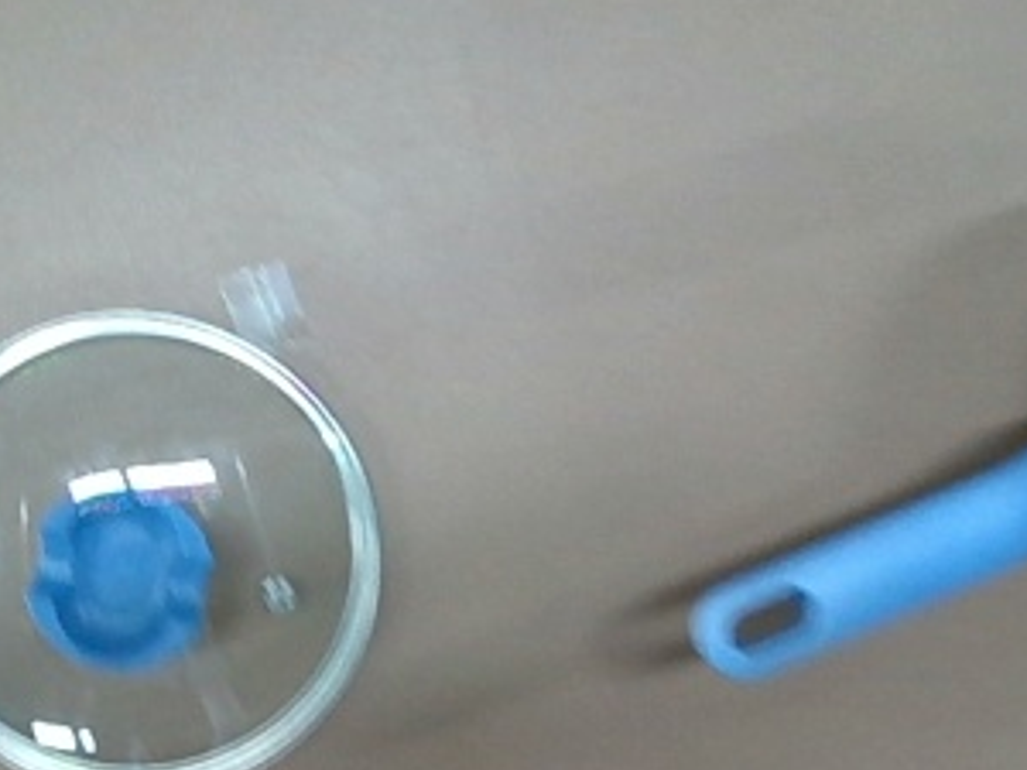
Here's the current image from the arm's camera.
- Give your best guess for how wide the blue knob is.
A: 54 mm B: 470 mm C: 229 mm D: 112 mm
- A
